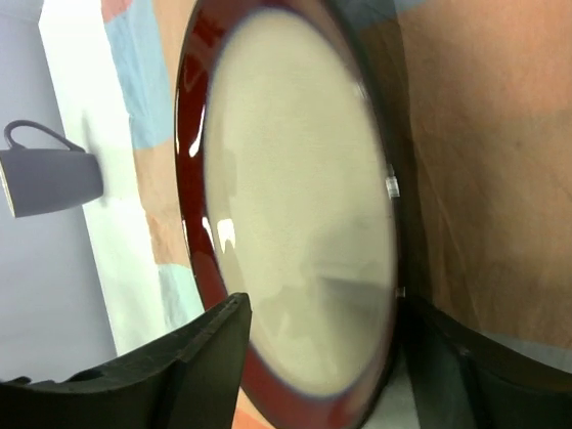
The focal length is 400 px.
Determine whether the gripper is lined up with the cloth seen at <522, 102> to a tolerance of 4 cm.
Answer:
no
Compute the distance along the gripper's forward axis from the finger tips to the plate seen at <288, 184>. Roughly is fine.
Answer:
0.06 m
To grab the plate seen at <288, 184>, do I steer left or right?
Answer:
left
